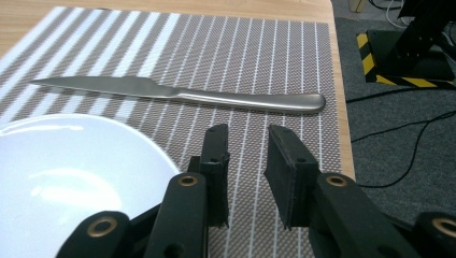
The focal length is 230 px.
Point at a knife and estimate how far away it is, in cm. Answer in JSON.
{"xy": [177, 94], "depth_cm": 18.0}
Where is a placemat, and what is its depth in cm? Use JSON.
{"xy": [242, 53], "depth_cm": 21.0}
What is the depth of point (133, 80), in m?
0.192
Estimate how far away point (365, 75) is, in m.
0.985
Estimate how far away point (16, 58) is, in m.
0.216
